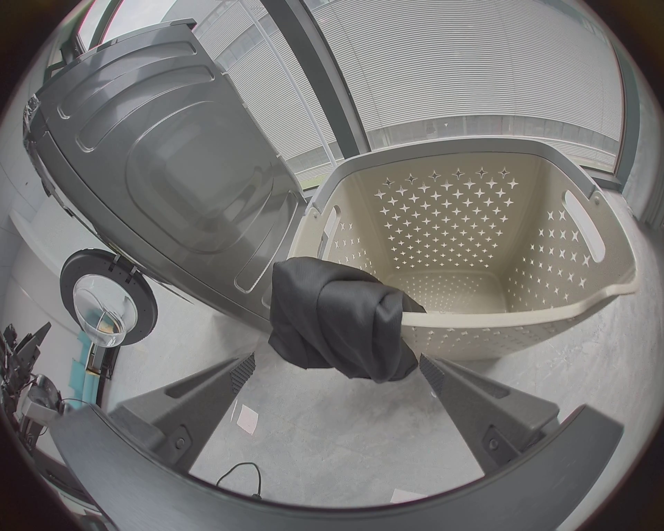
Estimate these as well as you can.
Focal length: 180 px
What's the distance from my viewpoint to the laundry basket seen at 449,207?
291 mm

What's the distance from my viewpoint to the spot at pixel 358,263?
361 mm

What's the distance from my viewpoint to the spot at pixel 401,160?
254 mm

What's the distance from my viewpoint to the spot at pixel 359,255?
369 mm

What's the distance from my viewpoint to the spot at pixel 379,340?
118 mm

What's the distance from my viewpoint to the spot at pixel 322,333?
146 mm

